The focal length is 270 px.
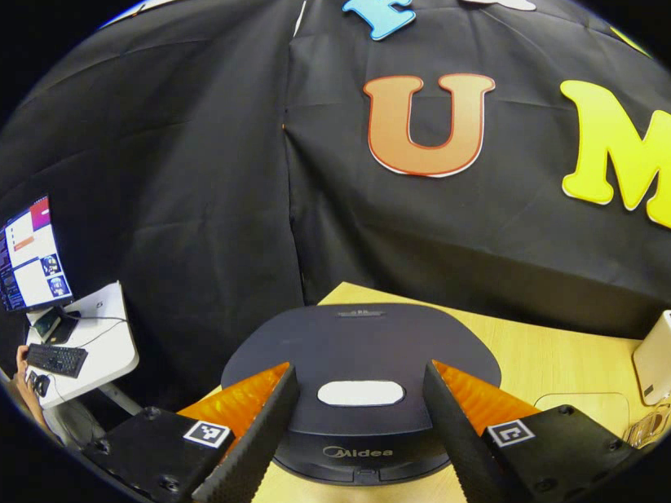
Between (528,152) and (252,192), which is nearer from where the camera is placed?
(528,152)

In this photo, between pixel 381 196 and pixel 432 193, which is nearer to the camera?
pixel 432 193

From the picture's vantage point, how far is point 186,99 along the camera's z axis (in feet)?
1.726

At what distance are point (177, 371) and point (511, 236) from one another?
1.192 m

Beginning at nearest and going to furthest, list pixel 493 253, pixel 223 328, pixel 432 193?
1. pixel 493 253
2. pixel 432 193
3. pixel 223 328

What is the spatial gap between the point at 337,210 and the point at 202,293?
0.518 m

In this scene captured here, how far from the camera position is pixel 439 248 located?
530 mm

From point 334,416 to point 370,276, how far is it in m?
0.614

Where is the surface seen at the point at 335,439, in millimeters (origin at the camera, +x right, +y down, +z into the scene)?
(-4, 111, 101)

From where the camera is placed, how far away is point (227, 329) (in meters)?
0.818

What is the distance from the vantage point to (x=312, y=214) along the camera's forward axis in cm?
77.1

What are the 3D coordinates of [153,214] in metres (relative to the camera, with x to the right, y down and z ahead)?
(-0.540, -0.128, 0.615)

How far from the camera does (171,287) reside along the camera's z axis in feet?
2.303

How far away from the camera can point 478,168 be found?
0.426 metres

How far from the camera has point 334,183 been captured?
25.94 inches

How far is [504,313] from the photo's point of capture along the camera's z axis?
50.0 cm

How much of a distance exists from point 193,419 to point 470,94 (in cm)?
63.0

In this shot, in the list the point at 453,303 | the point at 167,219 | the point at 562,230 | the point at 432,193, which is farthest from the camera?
the point at 167,219

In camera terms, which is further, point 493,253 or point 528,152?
point 493,253

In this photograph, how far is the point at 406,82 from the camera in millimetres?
461

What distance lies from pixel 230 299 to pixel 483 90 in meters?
0.946

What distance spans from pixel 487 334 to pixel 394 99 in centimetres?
63.4

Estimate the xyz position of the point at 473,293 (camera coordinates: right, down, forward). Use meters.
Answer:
(0.318, 0.111, 0.529)
